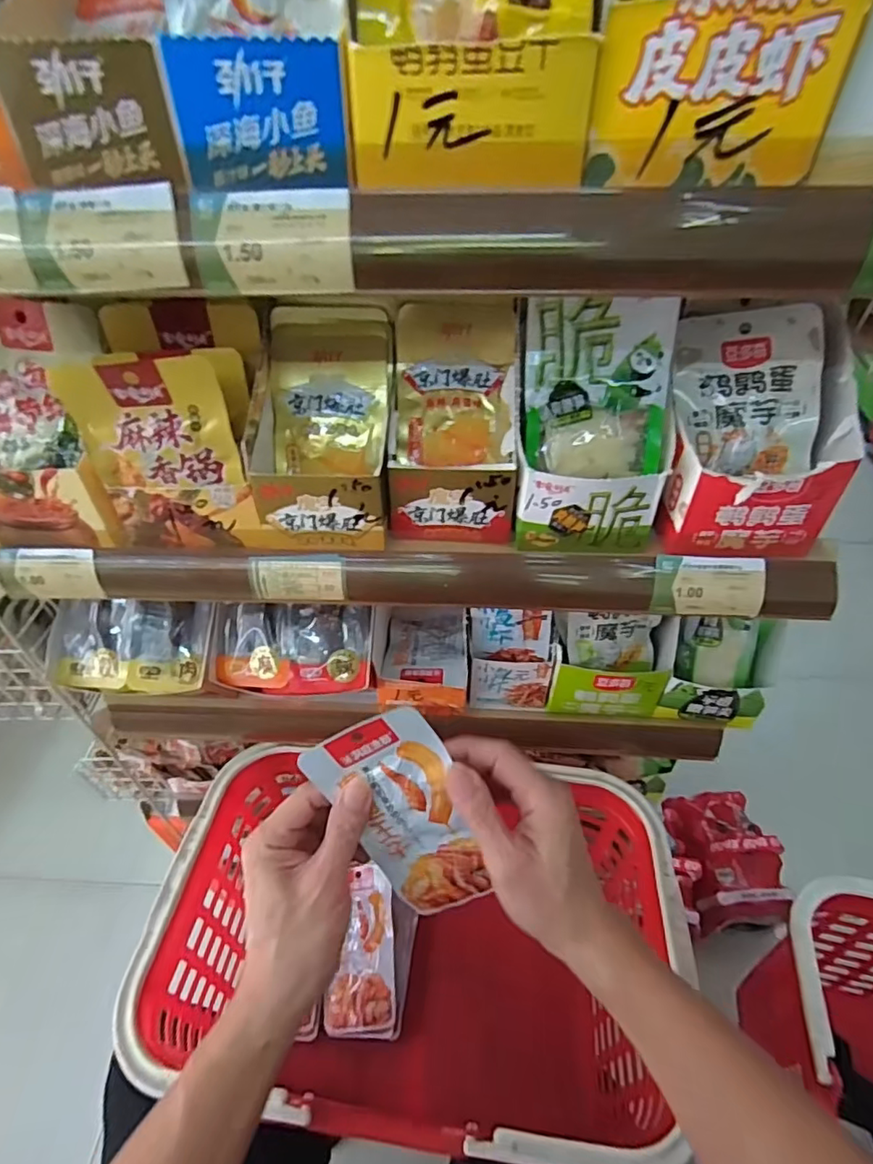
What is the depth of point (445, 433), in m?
0.347
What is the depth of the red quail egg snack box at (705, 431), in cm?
37.2
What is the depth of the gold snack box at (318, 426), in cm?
38.7
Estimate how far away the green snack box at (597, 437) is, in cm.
36.1
